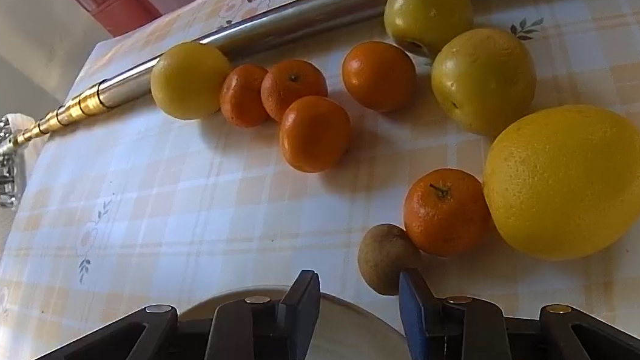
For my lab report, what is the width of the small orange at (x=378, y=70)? 0.038 m
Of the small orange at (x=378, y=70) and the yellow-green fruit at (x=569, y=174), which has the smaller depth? The yellow-green fruit
